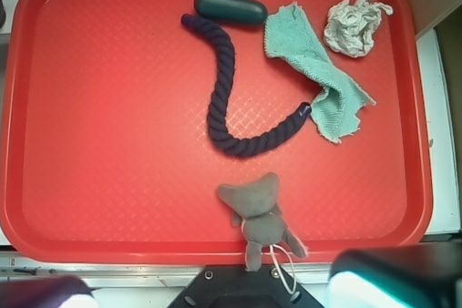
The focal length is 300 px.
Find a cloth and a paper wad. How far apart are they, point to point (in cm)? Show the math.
Cloth: pixel (317, 68), depth ≈ 26.4 cm
Paper wad: pixel (356, 25), depth ≈ 28.5 cm
Gap in the image plane ≈ 7.0 cm
Depth gap = 28.5 − 26.4 = 2.1 cm
Distance = √(gap in the image plane² + depth gap²) = √(7.0² + 2.1²) = 7.3 cm
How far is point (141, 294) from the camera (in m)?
0.276
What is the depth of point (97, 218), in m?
0.271
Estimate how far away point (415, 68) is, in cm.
28.5
